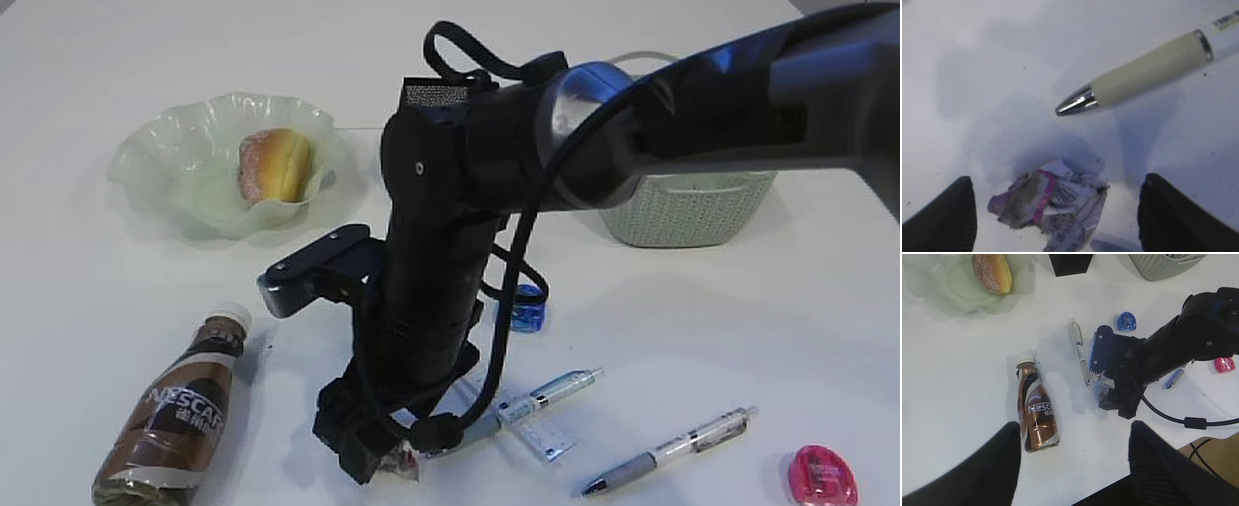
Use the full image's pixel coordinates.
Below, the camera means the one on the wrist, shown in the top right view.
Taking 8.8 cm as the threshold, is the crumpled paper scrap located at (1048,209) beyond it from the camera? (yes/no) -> Yes
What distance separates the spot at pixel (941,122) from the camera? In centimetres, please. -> 13.6 cm
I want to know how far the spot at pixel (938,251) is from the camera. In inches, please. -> 3.4 in
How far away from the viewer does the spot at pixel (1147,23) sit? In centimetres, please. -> 11.6 cm
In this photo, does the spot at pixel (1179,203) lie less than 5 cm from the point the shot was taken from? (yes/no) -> No
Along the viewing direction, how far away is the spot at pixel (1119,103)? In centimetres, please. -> 12.4 cm
